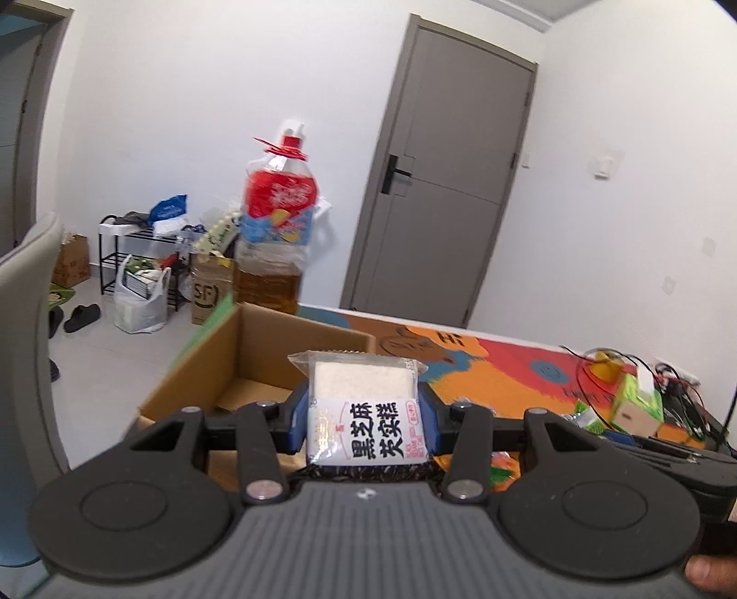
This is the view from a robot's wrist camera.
Q1. When you look at this picture and think about how far things are from the camera, which would you say is nearer, the white snack packet at (364, 410) or the large oil bottle at (276, 226)?
A1. the white snack packet

Q2. From this vantage point, how far off is the open cardboard box at (276, 350)? Write numbers in words.
A2. thirty-seven centimetres

Q3. How far is the large oil bottle at (276, 226) located from the open cardboard box at (276, 350)? Write numbers in words.
A3. nineteen centimetres

Q4. Camera-wise, the spot at pixel (143, 368) or the spot at pixel (338, 188), which is closer?
A4. the spot at pixel (143, 368)

